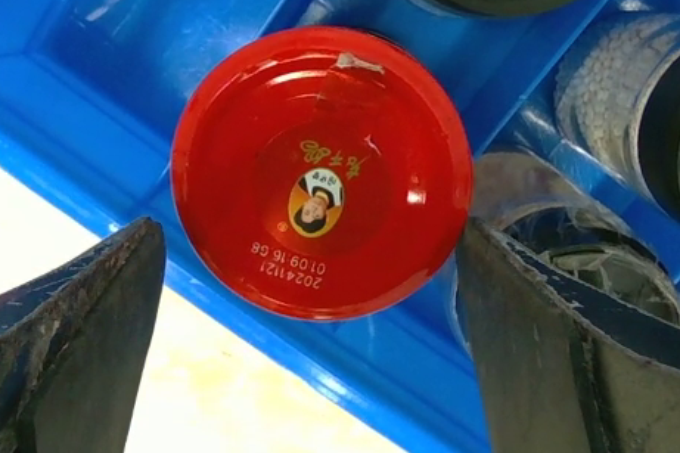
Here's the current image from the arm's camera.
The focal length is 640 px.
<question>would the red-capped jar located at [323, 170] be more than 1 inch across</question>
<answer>yes</answer>
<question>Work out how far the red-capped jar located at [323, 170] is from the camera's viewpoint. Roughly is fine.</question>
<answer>around 0.14 meters</answer>
